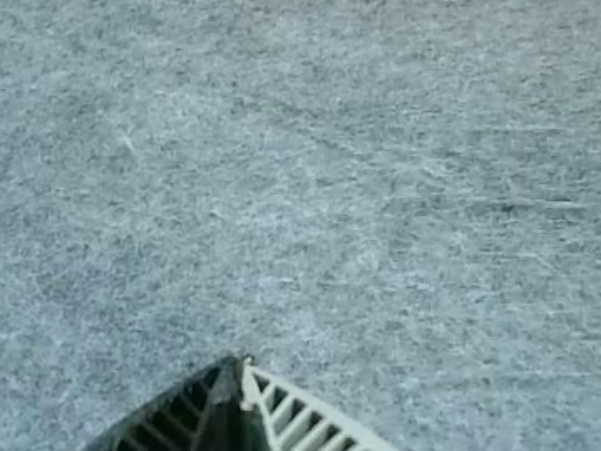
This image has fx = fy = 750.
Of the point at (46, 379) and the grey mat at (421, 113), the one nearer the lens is the point at (46, 379).
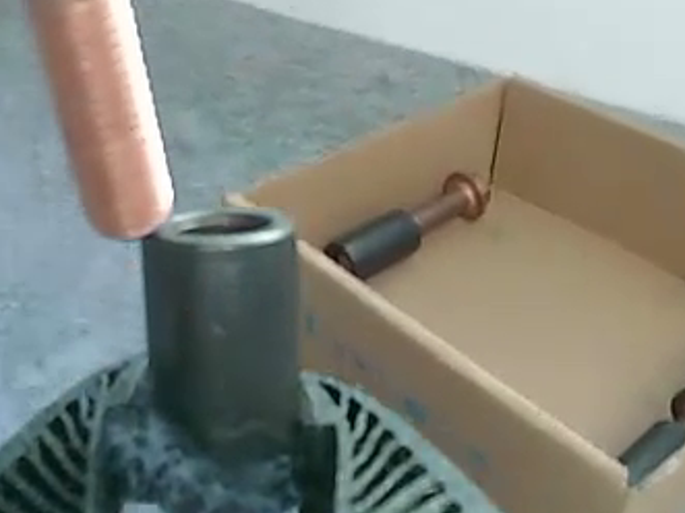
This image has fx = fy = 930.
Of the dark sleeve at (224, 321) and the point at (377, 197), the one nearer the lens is the dark sleeve at (224, 321).
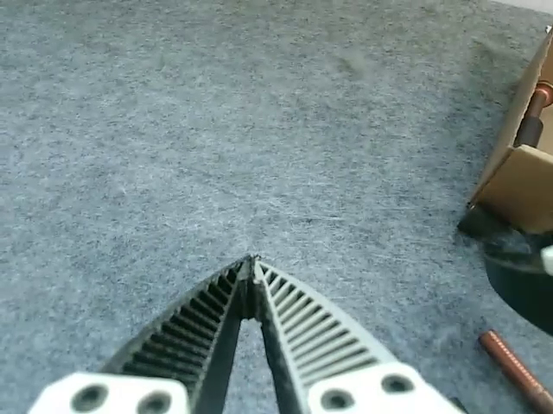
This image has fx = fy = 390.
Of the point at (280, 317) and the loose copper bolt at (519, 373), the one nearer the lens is the point at (280, 317).
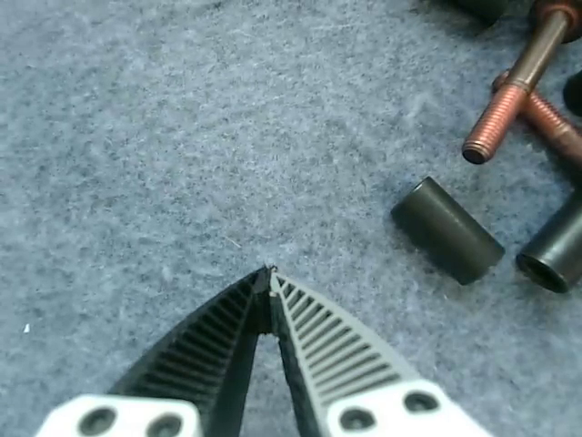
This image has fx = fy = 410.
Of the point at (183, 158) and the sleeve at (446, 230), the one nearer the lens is the sleeve at (446, 230).
